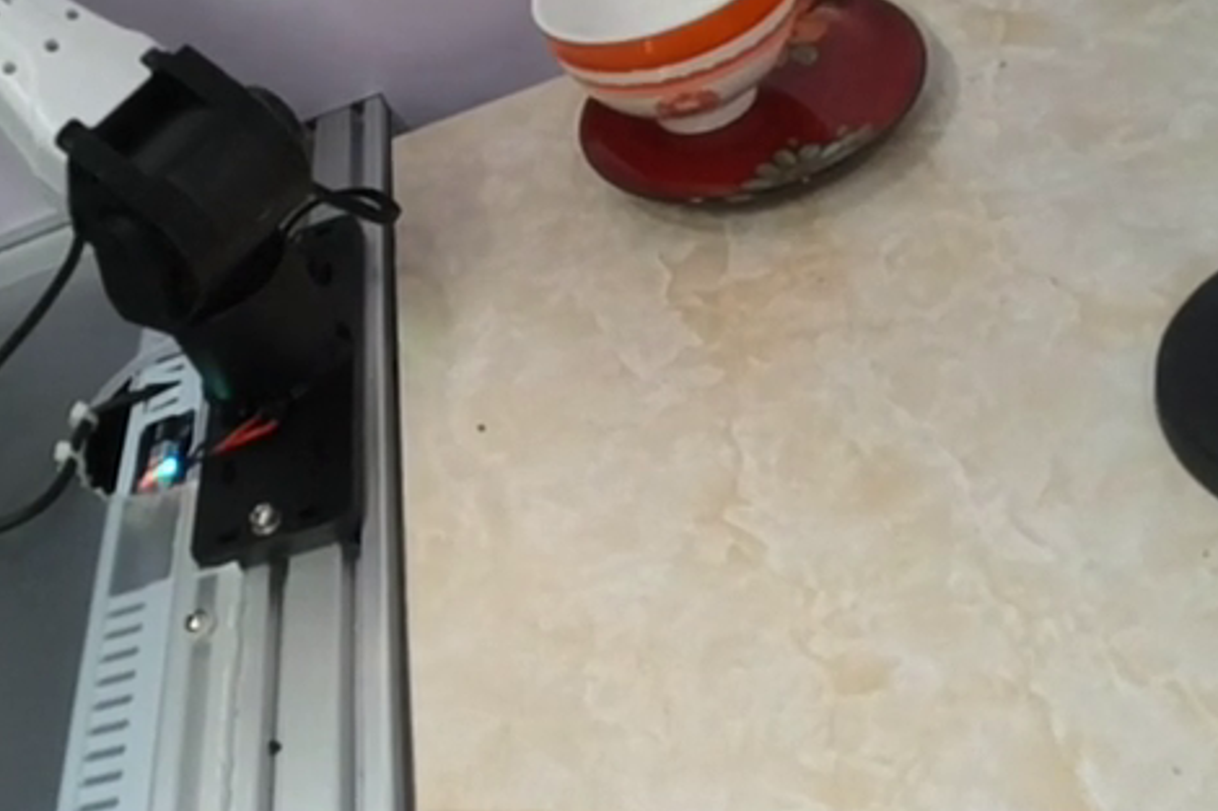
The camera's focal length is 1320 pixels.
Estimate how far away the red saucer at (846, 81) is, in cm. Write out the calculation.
True span ≈ 15.2 cm
Edge pixels: (618, 186), (919, 30)
Span in the image = √((919 - 618)² + (186 - 30)²) = 339 px
Depth = focal length · true span / span in the image = 1320 · 15.2 / 339 = 59.2 cm
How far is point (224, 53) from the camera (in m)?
0.729
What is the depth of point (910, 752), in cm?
34.3
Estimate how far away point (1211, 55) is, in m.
0.508
